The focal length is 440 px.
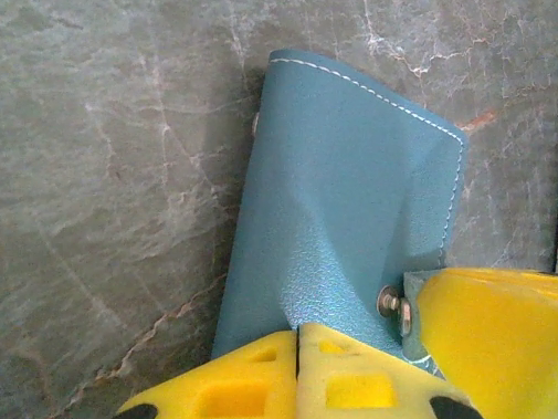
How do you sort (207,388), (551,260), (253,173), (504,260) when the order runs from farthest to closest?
1. (551,260)
2. (504,260)
3. (253,173)
4. (207,388)

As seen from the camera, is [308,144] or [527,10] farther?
[527,10]

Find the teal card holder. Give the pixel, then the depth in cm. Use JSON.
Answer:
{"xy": [339, 199], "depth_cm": 9.9}

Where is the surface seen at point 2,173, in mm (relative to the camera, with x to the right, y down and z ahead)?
(-44, -6, 71)

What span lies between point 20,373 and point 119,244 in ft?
0.085

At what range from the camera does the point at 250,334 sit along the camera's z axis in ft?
0.299

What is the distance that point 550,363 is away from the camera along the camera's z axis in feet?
0.263

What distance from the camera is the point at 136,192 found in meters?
0.086

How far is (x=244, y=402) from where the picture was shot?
7.5 centimetres

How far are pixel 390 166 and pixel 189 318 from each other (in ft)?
0.197

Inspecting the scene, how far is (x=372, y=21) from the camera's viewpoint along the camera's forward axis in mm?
128

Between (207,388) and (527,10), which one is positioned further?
(527,10)

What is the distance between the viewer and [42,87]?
0.074 m

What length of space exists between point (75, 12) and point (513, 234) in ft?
0.673

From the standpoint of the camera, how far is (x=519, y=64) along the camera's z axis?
7.93 inches

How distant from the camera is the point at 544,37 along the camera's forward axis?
0.220m

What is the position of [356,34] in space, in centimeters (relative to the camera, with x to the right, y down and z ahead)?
(2.3, -5.1, 12.3)

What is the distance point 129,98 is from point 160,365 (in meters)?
0.054
